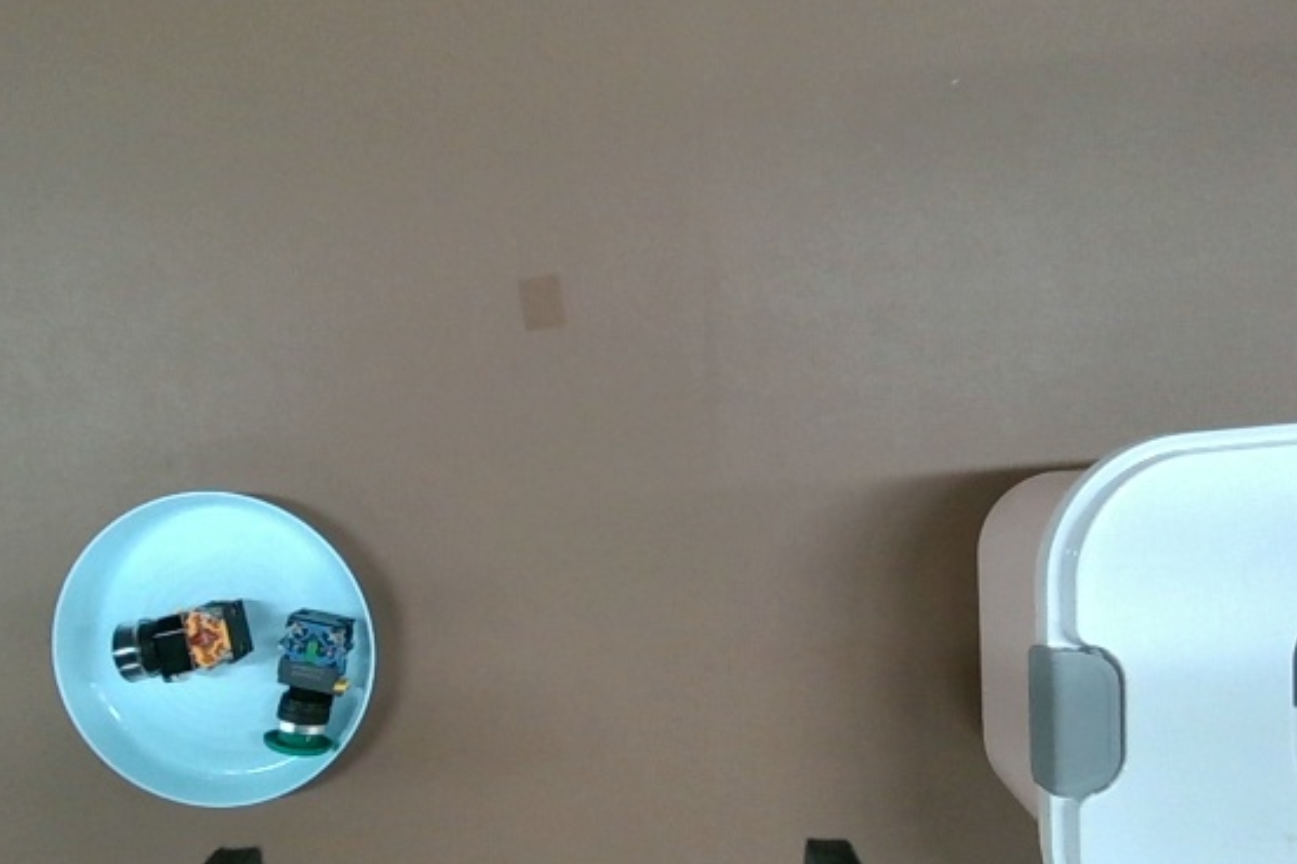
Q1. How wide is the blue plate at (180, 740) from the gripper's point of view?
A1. ~185 mm

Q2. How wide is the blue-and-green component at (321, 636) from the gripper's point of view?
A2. ~37 mm

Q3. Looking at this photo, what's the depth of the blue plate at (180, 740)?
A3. ~543 mm

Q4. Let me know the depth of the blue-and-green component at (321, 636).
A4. ~509 mm

